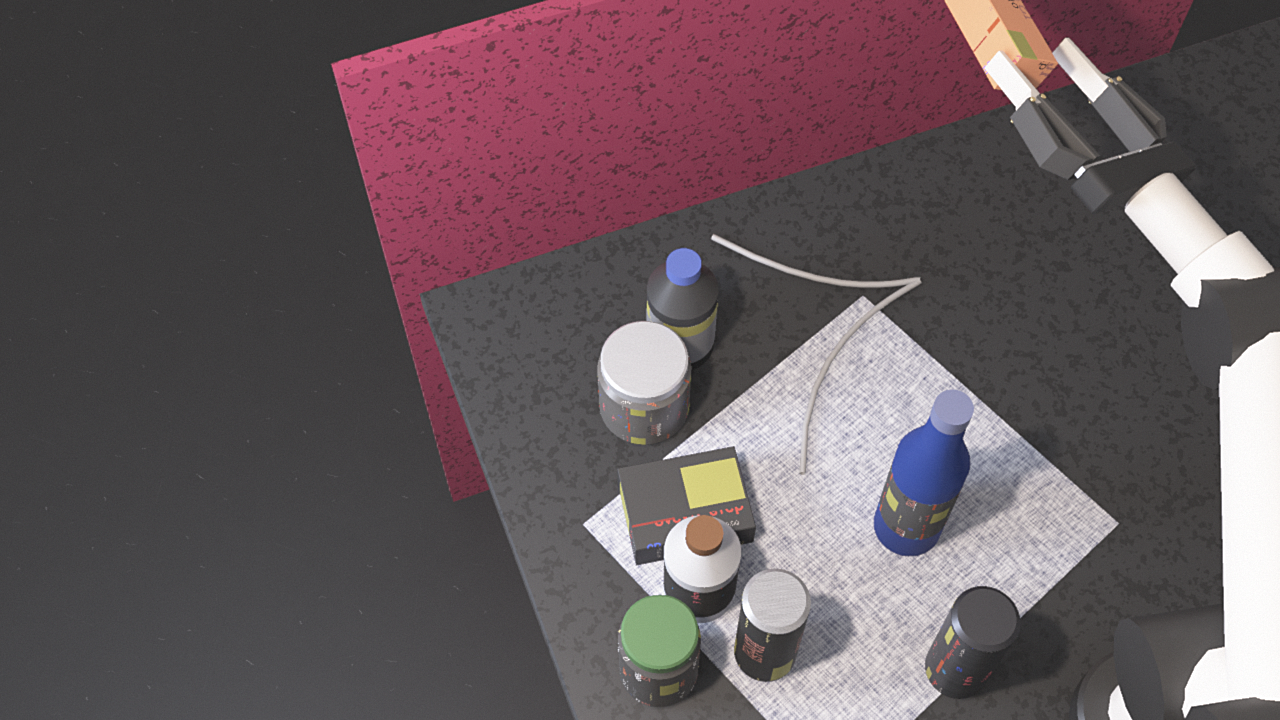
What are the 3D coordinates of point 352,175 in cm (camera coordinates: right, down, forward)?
(-49.4, -31.7, 262.2)

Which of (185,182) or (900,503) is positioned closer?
(900,503)

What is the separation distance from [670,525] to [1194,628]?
43.2 centimetres

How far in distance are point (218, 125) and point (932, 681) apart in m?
1.84

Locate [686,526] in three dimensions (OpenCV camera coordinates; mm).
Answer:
(38, 135, 1237)

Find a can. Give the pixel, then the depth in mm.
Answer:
(771, 624), 1166 mm

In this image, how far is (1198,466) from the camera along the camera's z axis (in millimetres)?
1378

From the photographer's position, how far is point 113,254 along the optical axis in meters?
2.55

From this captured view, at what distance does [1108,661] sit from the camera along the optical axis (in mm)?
1255

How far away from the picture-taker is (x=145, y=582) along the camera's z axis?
226.9 cm

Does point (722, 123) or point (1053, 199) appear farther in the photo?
point (722, 123)

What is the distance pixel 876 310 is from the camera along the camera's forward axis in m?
1.45

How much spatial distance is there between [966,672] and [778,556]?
0.20 m

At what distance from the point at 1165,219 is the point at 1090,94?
157 millimetres

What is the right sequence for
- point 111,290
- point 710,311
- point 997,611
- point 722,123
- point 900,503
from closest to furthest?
1. point 997,611
2. point 900,503
3. point 710,311
4. point 722,123
5. point 111,290

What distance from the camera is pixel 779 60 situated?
1680 mm

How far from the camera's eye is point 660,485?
132.8 cm

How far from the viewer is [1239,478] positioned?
3.655 ft

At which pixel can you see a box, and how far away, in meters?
(682, 498), 1.322 meters
